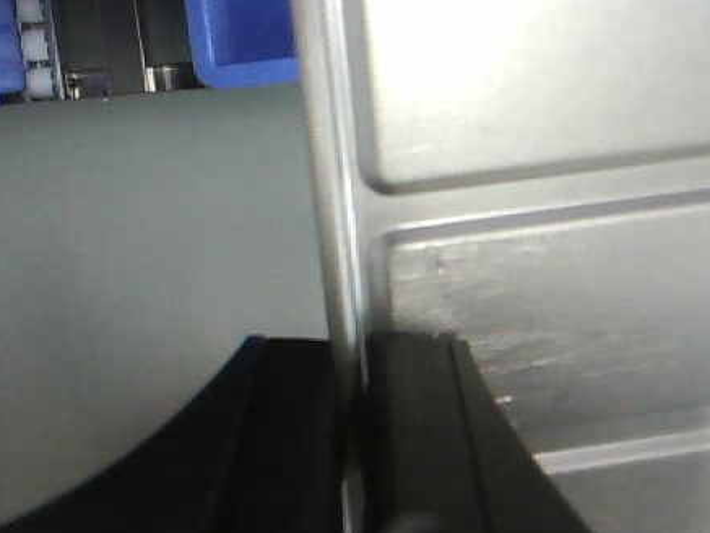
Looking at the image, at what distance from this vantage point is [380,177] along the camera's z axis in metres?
0.12

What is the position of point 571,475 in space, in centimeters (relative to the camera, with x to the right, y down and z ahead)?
(3.7, 3.6, 14.3)

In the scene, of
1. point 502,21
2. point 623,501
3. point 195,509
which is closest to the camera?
point 195,509

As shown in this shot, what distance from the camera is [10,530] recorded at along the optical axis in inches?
2.62

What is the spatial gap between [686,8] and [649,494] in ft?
0.27

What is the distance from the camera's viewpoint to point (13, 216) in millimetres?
899

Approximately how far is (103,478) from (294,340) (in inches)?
1.64

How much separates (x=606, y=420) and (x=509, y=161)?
5.0 cm

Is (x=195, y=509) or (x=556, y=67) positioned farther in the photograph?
(x=556, y=67)

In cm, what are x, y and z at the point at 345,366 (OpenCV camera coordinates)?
(-0.1, 1.3, 11.0)

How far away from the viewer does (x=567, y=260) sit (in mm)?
130

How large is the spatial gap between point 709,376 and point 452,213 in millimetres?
55

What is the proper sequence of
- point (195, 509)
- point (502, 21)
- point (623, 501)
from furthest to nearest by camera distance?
1. point (623, 501)
2. point (502, 21)
3. point (195, 509)

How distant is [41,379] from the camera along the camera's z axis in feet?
3.03

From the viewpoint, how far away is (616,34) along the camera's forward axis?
11.9 cm

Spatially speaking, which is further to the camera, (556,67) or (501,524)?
(556,67)

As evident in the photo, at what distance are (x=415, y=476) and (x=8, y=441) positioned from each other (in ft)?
3.12

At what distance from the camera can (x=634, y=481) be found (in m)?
0.14

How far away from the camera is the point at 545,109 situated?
0.12 metres

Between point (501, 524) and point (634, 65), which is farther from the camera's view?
point (634, 65)

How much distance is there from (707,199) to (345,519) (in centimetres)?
7.9

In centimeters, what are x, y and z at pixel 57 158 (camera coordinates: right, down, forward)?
(-32.9, -12.0, 88.6)

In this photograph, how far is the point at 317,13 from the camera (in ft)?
0.36
